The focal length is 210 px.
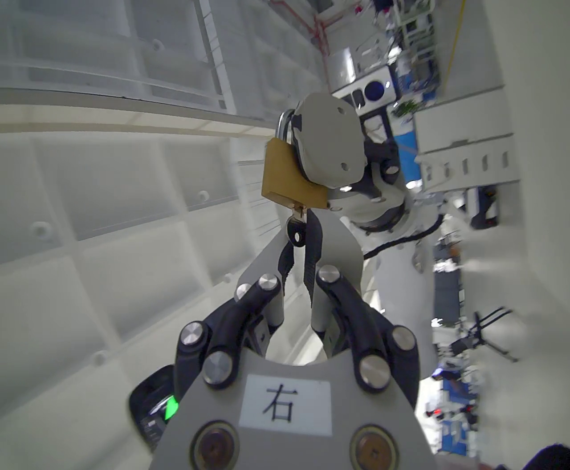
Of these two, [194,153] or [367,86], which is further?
[194,153]

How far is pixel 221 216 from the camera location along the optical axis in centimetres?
329.4

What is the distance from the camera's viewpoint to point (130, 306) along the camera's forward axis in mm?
2170

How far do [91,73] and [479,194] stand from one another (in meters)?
4.208

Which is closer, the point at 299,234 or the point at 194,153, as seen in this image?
the point at 299,234

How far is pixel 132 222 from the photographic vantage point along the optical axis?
7.435 ft

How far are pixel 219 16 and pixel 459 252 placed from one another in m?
5.480

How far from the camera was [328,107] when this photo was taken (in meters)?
0.128

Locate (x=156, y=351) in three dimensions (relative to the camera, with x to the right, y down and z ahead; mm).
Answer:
(-1467, 1438, 2300)

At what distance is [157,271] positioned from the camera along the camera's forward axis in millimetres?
2431

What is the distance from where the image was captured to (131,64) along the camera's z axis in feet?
7.716

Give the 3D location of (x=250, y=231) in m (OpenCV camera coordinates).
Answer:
(-0.599, 0.122, 3.631)

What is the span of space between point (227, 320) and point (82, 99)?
2498 millimetres

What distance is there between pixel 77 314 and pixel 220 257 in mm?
1730

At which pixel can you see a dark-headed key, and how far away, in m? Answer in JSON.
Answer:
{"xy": [296, 231], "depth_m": 0.124}

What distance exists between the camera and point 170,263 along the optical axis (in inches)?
101.22

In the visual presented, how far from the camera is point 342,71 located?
5338mm

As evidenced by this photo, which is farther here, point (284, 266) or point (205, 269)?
point (205, 269)
